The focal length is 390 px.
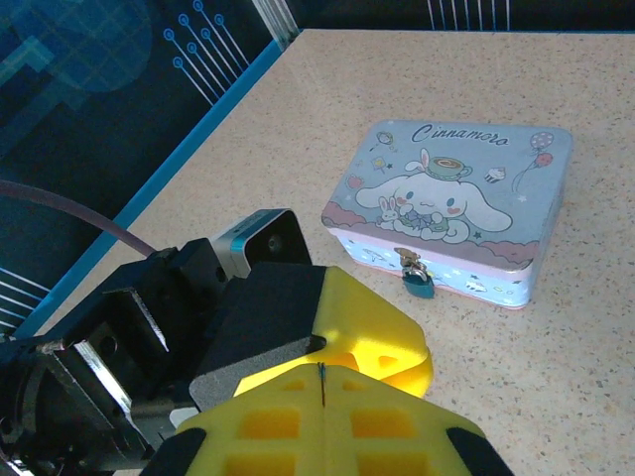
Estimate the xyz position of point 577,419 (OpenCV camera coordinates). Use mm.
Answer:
(175, 120, 259)

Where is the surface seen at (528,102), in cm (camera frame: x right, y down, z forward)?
(22.6, -15.1, 41.5)

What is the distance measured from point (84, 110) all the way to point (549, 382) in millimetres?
682

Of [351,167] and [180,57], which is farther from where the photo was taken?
[180,57]

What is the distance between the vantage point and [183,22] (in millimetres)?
644

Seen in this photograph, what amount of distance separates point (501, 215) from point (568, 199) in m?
0.112

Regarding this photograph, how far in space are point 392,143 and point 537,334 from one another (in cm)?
20.2

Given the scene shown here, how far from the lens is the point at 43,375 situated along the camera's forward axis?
5.08 inches

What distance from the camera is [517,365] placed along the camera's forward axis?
29.1 centimetres

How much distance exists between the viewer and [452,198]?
0.302 metres

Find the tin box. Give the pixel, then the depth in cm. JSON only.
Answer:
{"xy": [451, 202], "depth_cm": 30.1}

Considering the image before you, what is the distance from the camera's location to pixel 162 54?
0.639m

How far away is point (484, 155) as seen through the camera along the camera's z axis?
31.0 cm

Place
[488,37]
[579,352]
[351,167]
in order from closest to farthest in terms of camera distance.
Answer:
[579,352]
[351,167]
[488,37]

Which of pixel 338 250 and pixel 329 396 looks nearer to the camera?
pixel 329 396

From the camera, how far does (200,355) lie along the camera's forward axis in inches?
5.00

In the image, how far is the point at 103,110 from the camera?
0.608m

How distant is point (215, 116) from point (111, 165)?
0.648 feet
